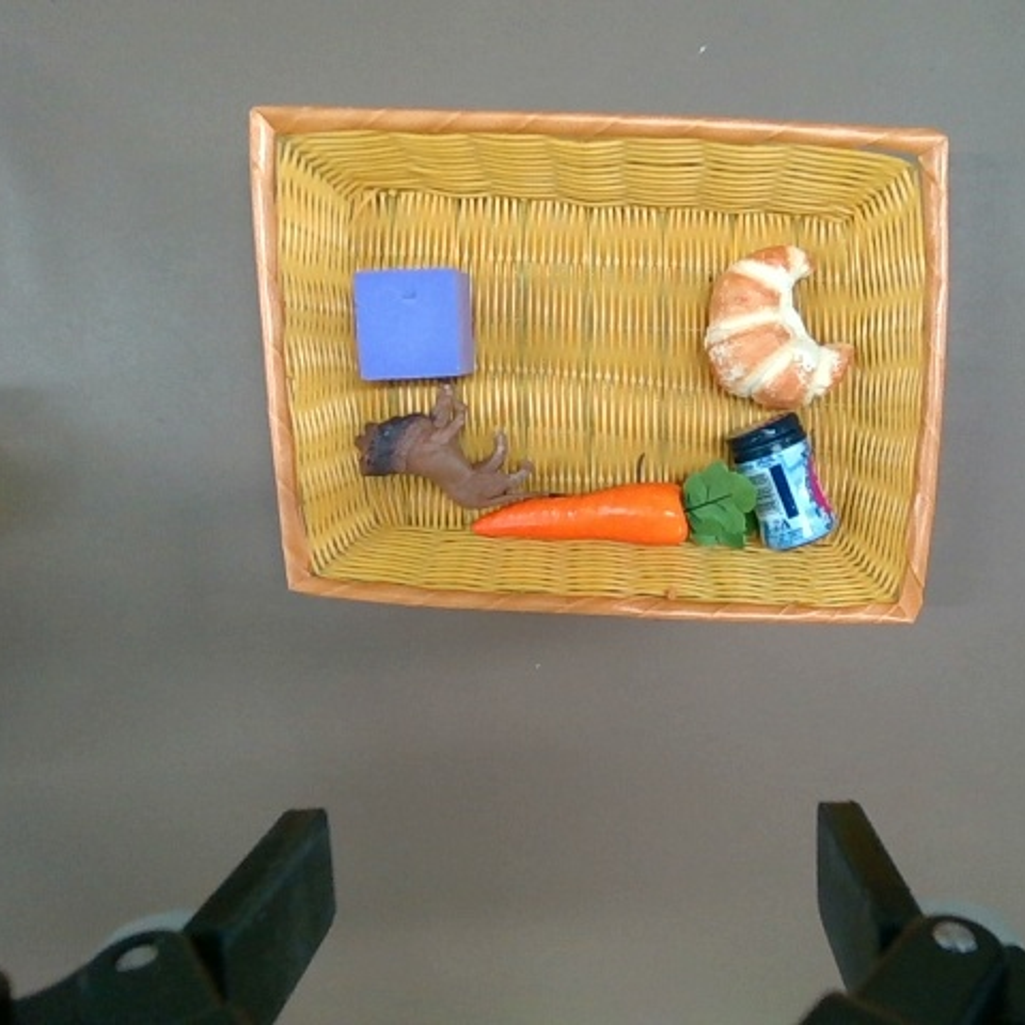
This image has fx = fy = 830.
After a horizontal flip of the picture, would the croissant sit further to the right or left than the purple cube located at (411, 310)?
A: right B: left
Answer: B
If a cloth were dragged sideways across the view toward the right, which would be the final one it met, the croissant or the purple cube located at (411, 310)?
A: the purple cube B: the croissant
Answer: B
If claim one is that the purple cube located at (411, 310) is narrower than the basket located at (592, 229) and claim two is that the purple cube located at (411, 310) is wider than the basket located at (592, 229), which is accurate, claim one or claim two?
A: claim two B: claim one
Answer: B
